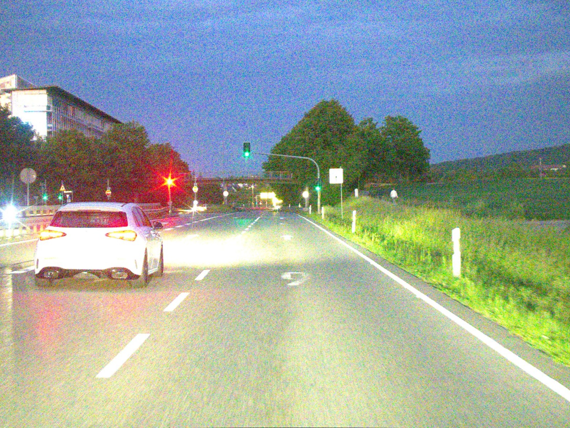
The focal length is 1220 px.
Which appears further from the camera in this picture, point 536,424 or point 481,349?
point 481,349

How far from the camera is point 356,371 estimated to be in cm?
1077

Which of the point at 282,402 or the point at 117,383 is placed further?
the point at 117,383

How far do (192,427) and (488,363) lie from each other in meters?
4.00

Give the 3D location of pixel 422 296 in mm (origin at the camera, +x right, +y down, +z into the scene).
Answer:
(2139, 1276, 18972)

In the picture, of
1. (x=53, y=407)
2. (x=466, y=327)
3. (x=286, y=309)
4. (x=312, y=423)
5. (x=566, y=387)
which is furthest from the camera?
(x=286, y=309)

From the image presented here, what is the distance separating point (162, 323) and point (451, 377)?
17.6ft

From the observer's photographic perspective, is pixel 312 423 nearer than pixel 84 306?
Yes

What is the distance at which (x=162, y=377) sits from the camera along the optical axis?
10339 mm

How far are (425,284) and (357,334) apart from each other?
8.29 metres

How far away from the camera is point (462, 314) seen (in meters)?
16.1

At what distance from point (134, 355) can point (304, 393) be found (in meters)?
2.76

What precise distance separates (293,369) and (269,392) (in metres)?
1.19

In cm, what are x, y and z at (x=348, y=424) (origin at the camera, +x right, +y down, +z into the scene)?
(43, 141, 826)

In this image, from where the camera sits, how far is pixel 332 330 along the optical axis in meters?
14.1

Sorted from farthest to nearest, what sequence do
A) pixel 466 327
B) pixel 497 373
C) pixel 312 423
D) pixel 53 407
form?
pixel 466 327, pixel 497 373, pixel 53 407, pixel 312 423

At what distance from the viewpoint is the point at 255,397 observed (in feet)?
30.5

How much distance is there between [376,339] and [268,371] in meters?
2.79

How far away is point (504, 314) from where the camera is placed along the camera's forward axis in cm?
1563

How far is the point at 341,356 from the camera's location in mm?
11845

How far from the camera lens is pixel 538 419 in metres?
8.45

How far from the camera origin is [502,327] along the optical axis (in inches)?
574

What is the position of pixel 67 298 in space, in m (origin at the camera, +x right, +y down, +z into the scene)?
(-3.22, 1.24, 18.03)
